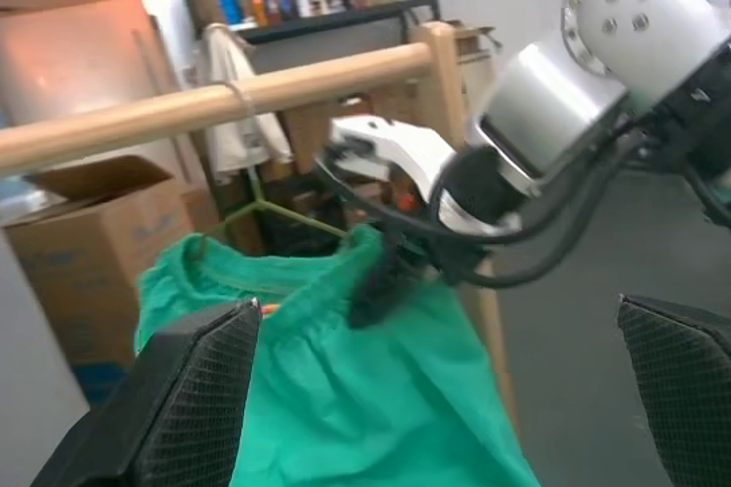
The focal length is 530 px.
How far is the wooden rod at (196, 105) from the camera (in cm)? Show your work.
True span ~ 2.4 cm
Edges: (193, 90), (201, 127)
Span in pixels = sqrt((201 - 193)**2 + (127 - 90)**2) = 38 px
Depth = focal length * true span / span in pixels = 530 * 2.4 / 38 = 33.5 cm
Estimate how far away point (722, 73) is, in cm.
22.4
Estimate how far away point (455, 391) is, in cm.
32.2
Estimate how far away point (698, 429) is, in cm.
7.8
